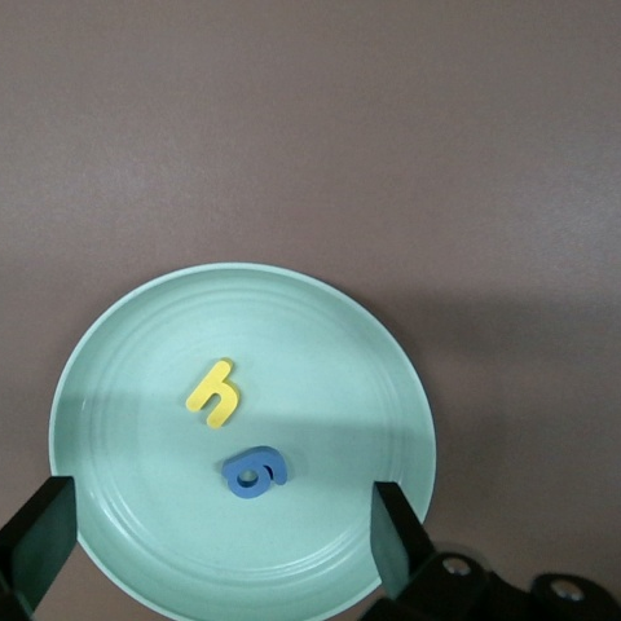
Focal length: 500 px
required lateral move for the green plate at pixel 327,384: right
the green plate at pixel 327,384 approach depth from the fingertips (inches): 4.3
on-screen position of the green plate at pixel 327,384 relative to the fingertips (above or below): above
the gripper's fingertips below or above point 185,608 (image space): above
